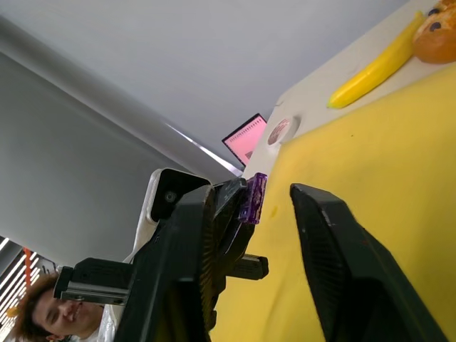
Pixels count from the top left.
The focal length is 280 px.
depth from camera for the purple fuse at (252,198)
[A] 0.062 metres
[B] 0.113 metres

[B]

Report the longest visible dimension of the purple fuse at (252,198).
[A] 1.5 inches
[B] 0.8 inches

[B]

